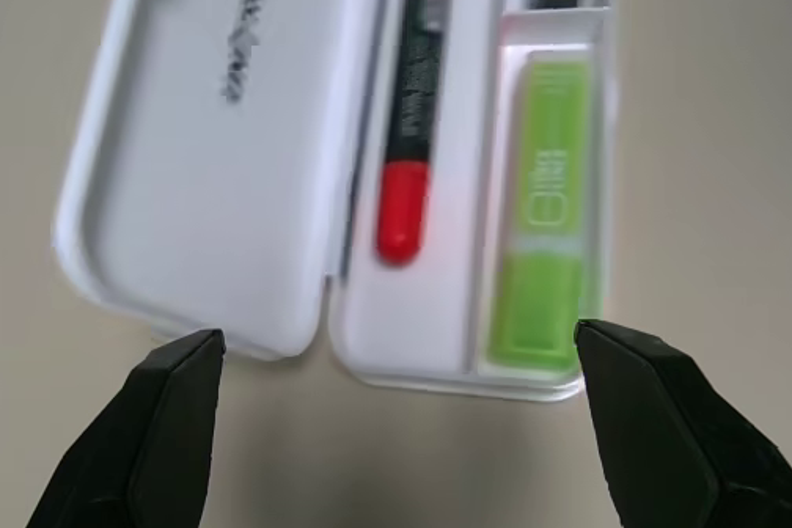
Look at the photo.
Prompt: Compute the norm of the vector from the lime-green highlighter near (535, 315) to the lid near (203, 208). (in m) A rough figure will do. Format: JSON
Response: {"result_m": 0.11}

Prompt: Before the grasp: does the lime-green highlighter fit within a 0.01 m grip aperture? Format: JSON
Response: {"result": false}

